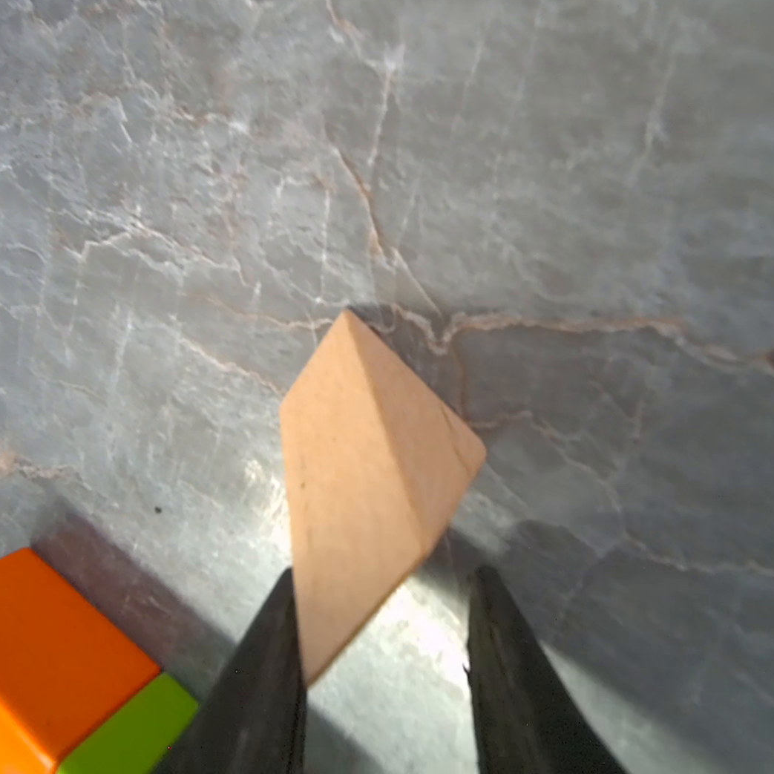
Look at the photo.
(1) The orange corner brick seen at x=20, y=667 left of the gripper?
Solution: yes
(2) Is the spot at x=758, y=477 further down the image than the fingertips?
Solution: No.
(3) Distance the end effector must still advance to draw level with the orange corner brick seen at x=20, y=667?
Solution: About 1.1 centimeters, forward only.
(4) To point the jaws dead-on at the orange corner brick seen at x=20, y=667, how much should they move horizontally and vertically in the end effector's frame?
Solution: Shift 8.9 centimeters to the left and 3.9 centimeters down.
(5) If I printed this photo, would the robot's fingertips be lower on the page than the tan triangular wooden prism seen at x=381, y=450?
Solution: Yes.
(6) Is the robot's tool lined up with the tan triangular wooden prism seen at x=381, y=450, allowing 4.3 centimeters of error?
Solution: yes
